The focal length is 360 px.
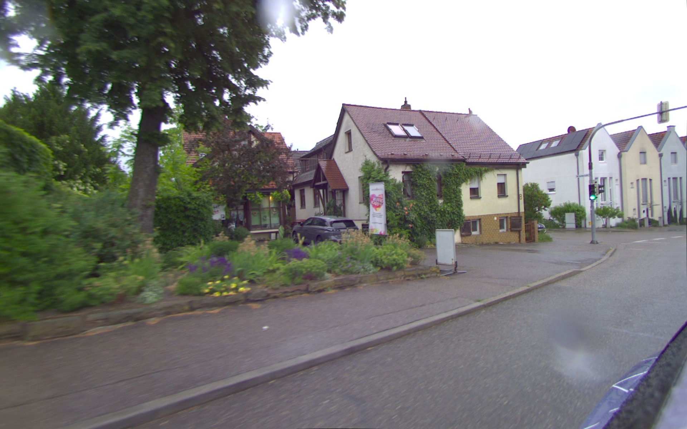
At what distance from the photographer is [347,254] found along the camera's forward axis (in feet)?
25.2

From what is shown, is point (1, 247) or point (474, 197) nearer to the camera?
point (1, 247)

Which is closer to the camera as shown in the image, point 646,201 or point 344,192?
point 344,192

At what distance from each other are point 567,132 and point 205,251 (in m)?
43.7

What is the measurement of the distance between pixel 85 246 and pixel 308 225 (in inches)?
441

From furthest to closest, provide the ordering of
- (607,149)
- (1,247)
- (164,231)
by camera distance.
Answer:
(607,149)
(164,231)
(1,247)

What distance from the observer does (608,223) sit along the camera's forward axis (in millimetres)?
34605

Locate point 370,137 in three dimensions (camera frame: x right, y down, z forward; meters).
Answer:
(1.53, -3.41, 17.21)

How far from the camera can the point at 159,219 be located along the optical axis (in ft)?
38.2

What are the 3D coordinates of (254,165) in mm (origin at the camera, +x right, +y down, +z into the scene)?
(-3025, -1567, 12777)

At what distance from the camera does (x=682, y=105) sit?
52.7ft

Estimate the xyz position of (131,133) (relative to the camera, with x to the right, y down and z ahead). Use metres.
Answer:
(-4.66, -1.66, 7.99)

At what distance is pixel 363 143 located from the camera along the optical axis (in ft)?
58.6

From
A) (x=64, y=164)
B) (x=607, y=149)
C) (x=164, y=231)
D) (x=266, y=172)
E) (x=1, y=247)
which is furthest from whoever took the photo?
(x=607, y=149)

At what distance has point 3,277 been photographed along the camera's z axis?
4.06 m

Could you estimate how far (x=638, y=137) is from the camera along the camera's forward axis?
36.4 meters

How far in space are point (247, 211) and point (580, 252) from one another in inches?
639

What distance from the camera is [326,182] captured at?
20.4 metres

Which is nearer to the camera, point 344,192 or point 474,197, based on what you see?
point 474,197

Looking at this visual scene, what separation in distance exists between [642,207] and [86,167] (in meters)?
48.0

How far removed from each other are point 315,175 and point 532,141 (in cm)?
3363

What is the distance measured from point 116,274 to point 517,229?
1959cm

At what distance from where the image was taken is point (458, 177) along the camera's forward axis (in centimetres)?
1772
